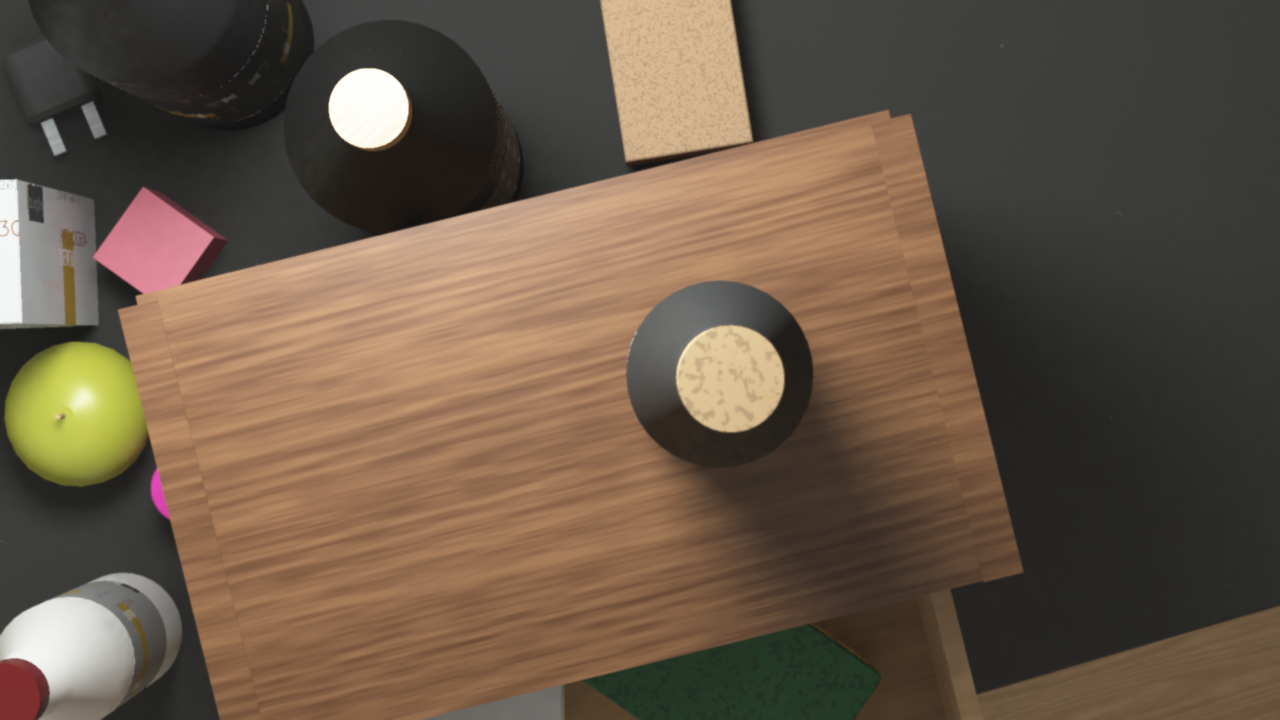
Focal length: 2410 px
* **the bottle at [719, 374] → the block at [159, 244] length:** 57.1 cm
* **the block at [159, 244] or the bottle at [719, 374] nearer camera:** the bottle
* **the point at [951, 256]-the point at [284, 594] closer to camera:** the point at [284, 594]
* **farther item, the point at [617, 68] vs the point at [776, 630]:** the point at [617, 68]
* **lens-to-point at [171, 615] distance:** 121.0 cm
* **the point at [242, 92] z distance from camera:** 111.4 cm
